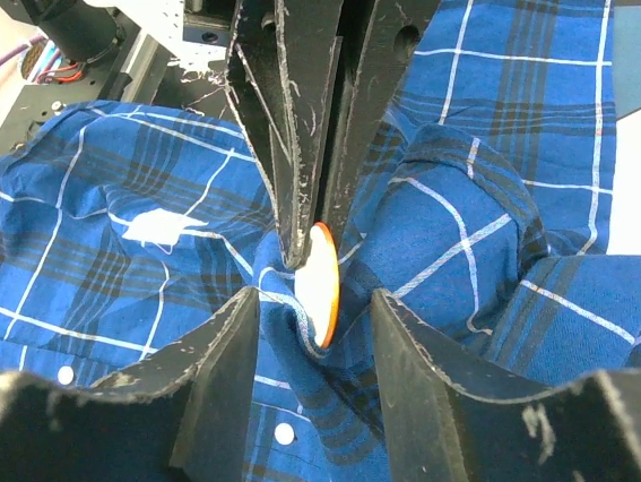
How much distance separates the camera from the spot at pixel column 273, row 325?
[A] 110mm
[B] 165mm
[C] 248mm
B
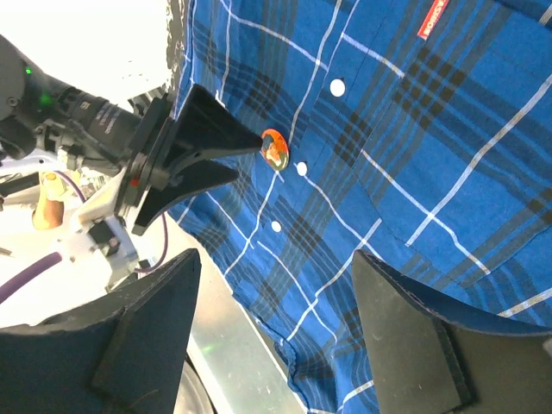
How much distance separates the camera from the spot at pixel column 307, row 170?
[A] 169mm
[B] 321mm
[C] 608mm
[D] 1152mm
B
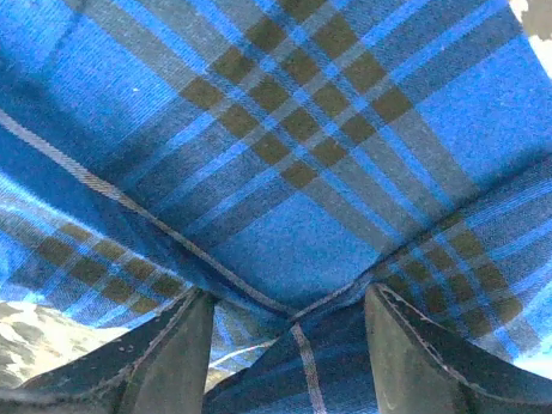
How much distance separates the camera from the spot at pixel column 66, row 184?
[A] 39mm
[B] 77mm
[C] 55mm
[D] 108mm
D
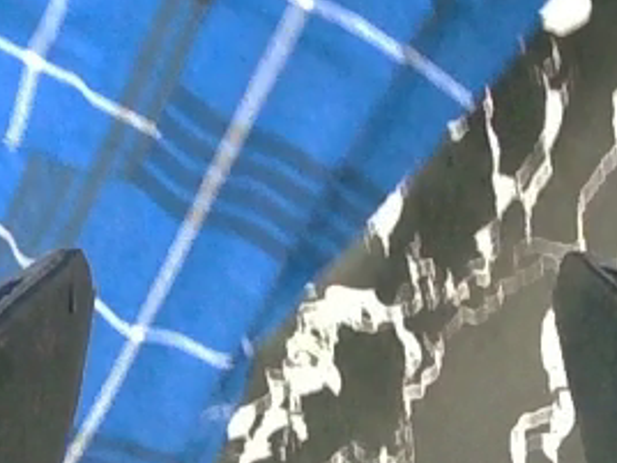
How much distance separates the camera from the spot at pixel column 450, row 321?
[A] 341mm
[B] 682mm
A
